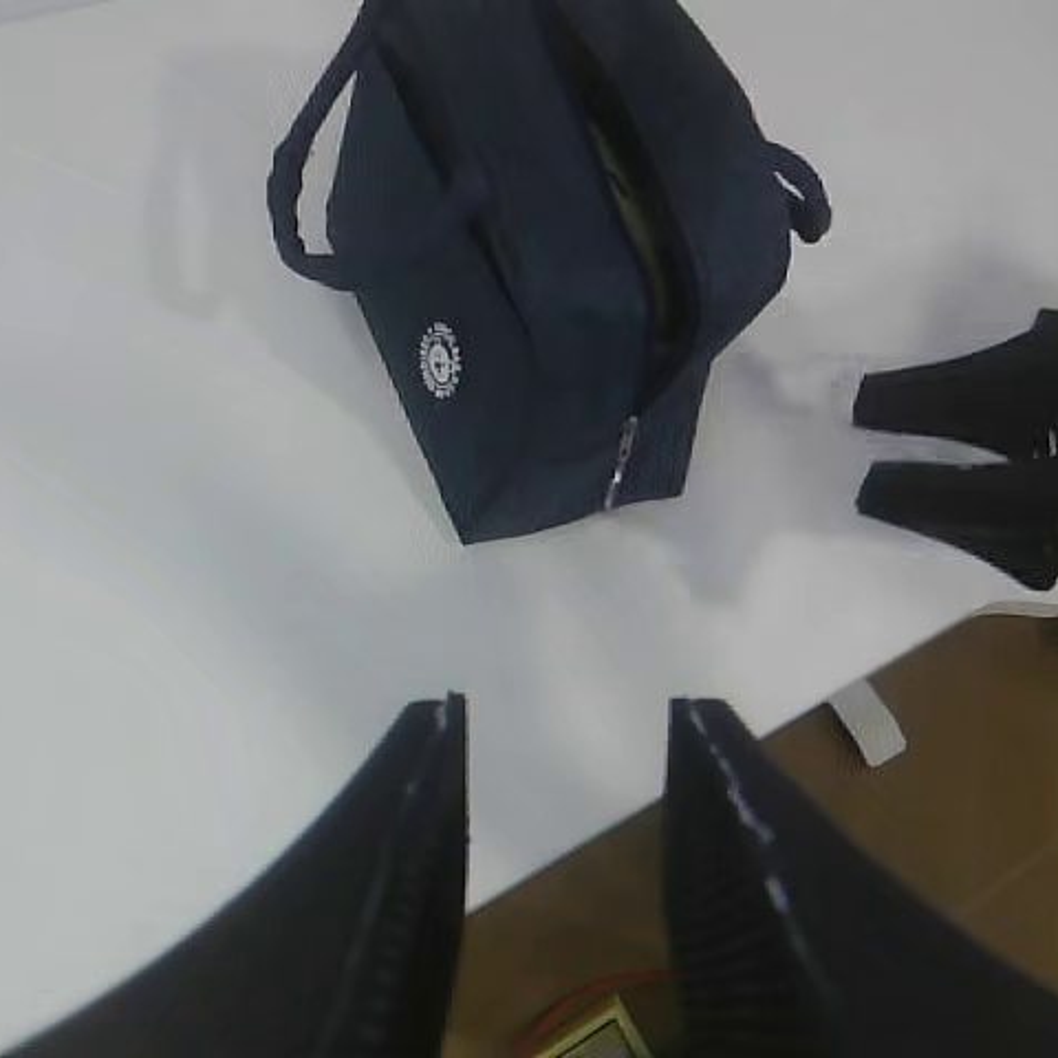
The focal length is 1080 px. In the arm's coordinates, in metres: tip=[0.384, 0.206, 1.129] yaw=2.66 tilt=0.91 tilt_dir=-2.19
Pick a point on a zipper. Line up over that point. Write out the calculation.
Zipper: at (629, 428)
Where the gripper would land: (394, 1046)
Gap right in the image ~ 0.073 m
Gap up in the image ~ 0.221 m
Image right, in the arm's axes = (cos(yaw), sin(yaw)) = (cos(2.66), sin(2.66)) = (-0.886, 0.463)
Image up, in the arm's axes = (-sin(yaw), cos(yaw)) = (-0.463, -0.886)
Move = gap right * image right + gap up * image up = 0.073 * (-0.886, 0.463) + 0.221 * (-0.463, -0.886) = (-0.167, -0.162) m
Target = tip + move = (0.384, 0.206) + (-0.167, -0.162) = (0.217, 0.044) m
Distance to move = sqrt((-0.167)**2 + (-0.162)**2) = 0.233 m
Lined up to begin with (within 0.02 m)? 0.233 >= 0.02, so no
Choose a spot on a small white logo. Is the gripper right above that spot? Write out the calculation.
Small white logo: at (439, 342)
Where the gripper would land: (394, 1046)
Gap right in the image ~ -0.008 m (as if seen from straight overhead; perspective puts the point's pixel right of the landing spot)
Gap up in the image ~ 0.271 m
Image right, in the arm's axes = (cos(yaw), sin(yaw)) = (cos(2.66), sin(2.66)) = (-0.886, 0.463)
Image up, in the arm's axes = (-sin(yaw), cos(yaw)) = (-0.463, -0.886)
Move = gap right * image right + gap up * image up = -0.008 * (-0.886, 0.463) + 0.271 * (-0.463, -0.886) = (-0.118, -0.244) m
Target = tip + move = (0.384, 0.206) + (-0.118, -0.244) = (0.266, -0.038) m
Distance to move = sqrt((-0.118)**2 + (-0.244)**2) = 0.271 m
Lined up (within 0.02 m)? 0.271 >= 0.02, so no
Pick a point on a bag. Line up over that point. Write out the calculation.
Bag: at (565, 208)
Where the gripper would land: (394, 1046)
Gap right in the image ~ 0.029 m
Gap up in the image ~ 0.255 m
Image right, in the arm's axes = (cos(yaw), sin(yaw)) = (cos(2.66), sin(2.66)) = (-0.886, 0.463)
Image up, in the arm's axes = (-sin(yaw), cos(yaw)) = (-0.463, -0.886)
Move = gap right * image right + gap up * image up = 0.029 * (-0.886, 0.463) + 0.255 * (-0.463, -0.886) = (-0.144, -0.213) m
Target = tip + move = (0.384, 0.206) + (-0.144, -0.213) = (0.240, -0.007) m
Distance to move = sqrt((-0.144)**2 + (-0.213)**2) = 0.257 m
Lined up to begin with (within 0.02 m)? 0.257 >= 0.02, so no
